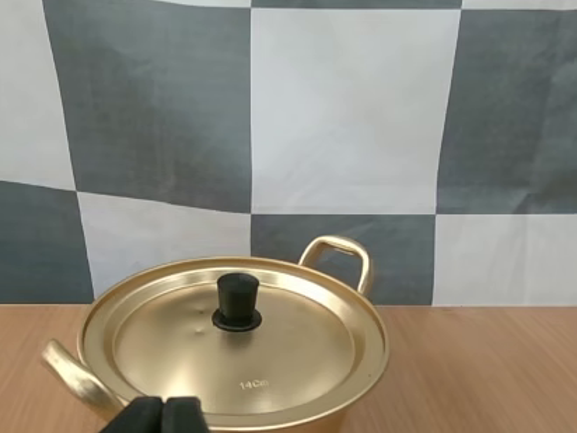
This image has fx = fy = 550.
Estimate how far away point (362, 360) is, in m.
0.283
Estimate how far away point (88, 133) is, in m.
0.447
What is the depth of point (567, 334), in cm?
42.9
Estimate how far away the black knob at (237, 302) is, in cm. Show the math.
Real size ≈ 3.1 cm
Edges: (237, 273), (237, 331)
Size in pixels = 331 − 273 = 58 px
Distance = focal length × real size ÷ size in pixels = 550 × 3.1 ÷ 58 = 29.4 cm
